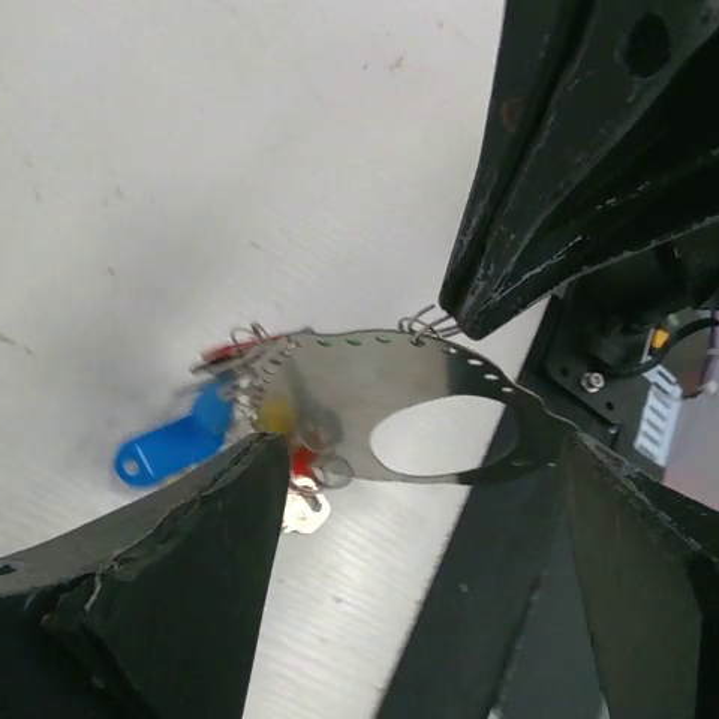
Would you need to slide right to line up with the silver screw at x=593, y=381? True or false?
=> True.
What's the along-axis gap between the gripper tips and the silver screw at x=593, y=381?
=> That'd be 17.7 cm.
